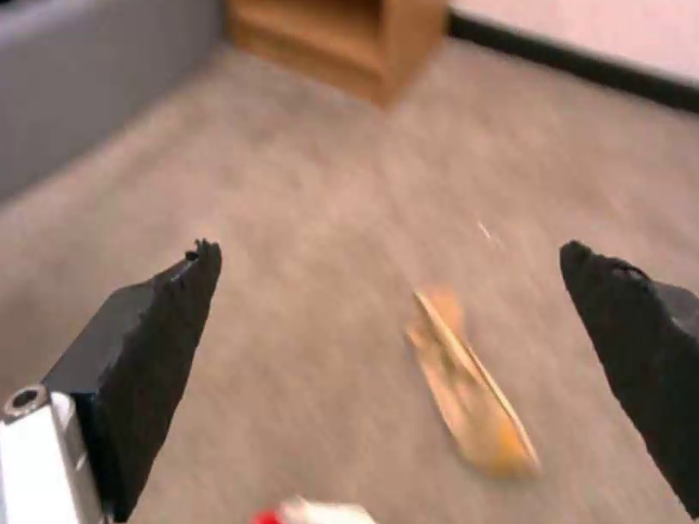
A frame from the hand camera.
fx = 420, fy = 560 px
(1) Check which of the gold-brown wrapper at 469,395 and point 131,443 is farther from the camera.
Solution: The gold-brown wrapper at 469,395.
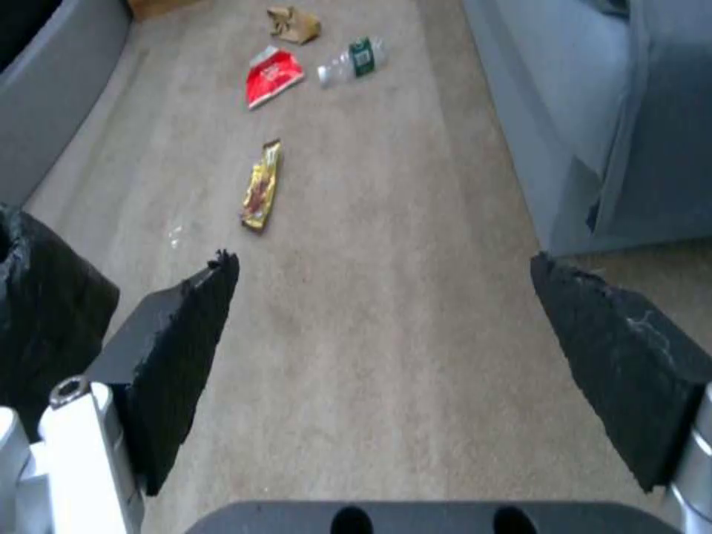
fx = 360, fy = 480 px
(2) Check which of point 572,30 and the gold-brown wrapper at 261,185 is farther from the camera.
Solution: The gold-brown wrapper at 261,185.
